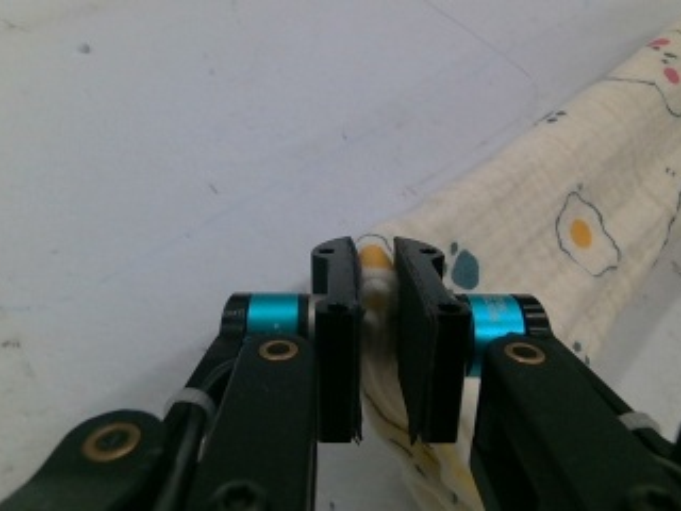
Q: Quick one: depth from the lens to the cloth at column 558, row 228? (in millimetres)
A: The camera sees the cloth at column 558, row 228 at a depth of 165 millimetres.
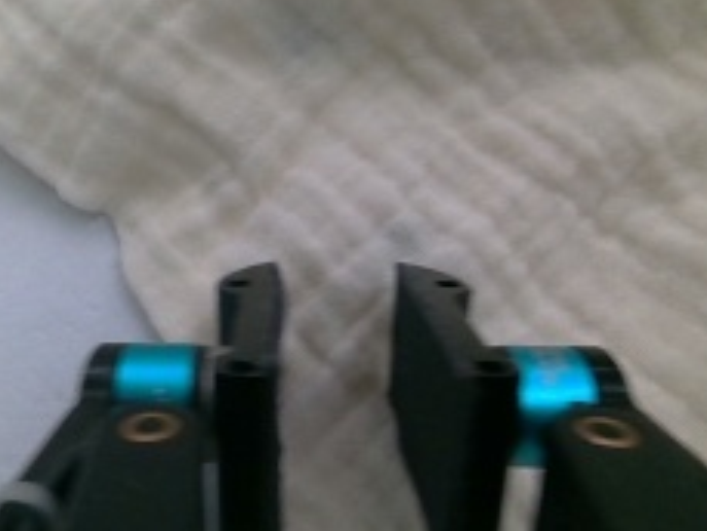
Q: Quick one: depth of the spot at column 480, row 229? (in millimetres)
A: The camera sees the spot at column 480, row 229 at a depth of 119 millimetres.
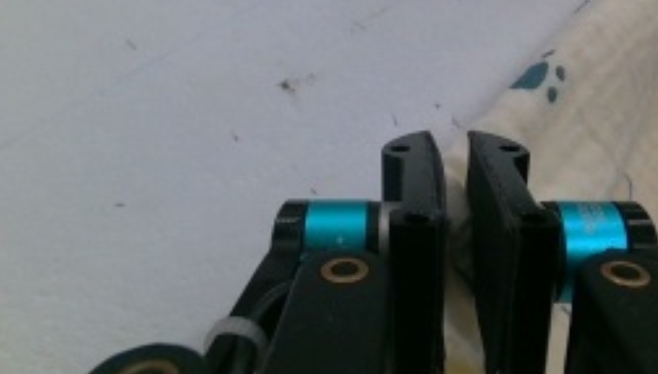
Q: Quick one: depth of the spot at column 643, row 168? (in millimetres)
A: The camera sees the spot at column 643, row 168 at a depth of 181 millimetres.
